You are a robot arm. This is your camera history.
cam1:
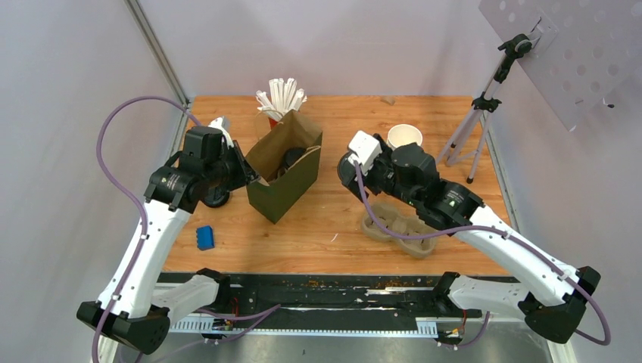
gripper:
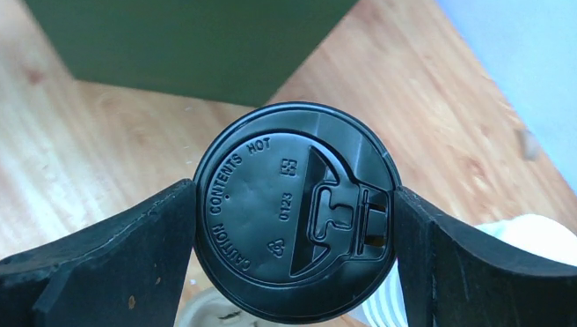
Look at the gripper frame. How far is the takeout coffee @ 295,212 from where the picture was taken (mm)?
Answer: 143 mm
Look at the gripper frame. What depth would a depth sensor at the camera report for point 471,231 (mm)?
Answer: 91 mm
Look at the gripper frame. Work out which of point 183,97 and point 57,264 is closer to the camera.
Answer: Point 57,264
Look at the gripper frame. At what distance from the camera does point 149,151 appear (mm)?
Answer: 430 mm
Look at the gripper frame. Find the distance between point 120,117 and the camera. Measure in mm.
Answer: 429 mm
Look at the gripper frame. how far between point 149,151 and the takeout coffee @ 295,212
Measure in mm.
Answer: 329 mm
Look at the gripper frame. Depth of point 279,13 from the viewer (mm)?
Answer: 258 mm
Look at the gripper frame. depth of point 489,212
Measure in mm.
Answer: 551 mm
